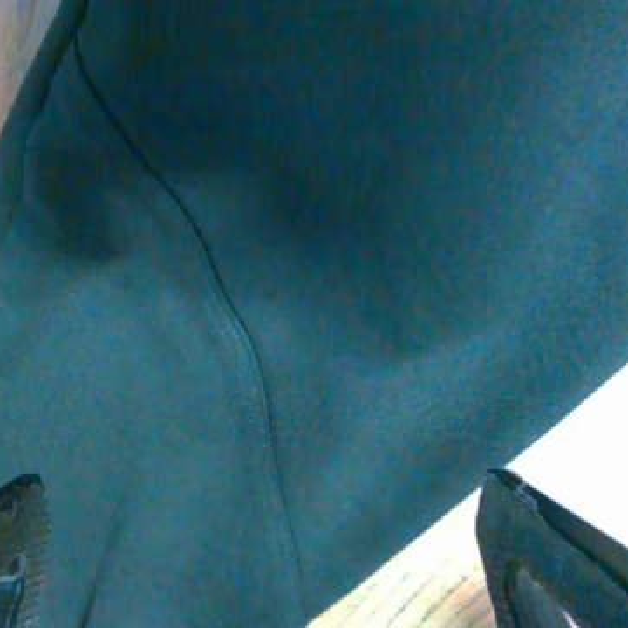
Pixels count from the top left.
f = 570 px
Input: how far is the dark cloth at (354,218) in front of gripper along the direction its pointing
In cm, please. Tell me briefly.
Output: 4.5 centimeters more.
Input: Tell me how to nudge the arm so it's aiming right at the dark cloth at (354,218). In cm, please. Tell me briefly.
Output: 2.0 centimeters right and 3.9 centimeters up, then it's aligned.
